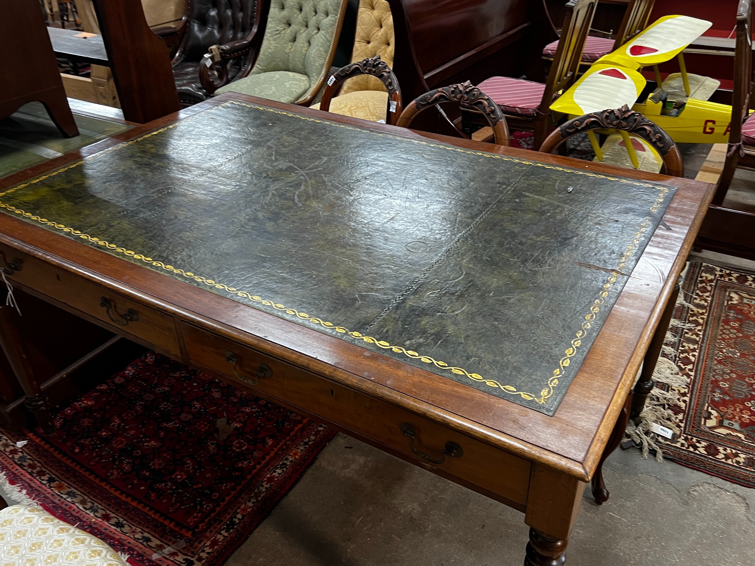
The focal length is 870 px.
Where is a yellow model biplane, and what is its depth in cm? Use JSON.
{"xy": [661, 102], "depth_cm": 447.5}
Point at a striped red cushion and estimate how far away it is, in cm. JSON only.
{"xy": [514, 94], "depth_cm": 419.6}
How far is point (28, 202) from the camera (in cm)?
269.9
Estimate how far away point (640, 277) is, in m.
2.306
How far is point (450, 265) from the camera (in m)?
2.377
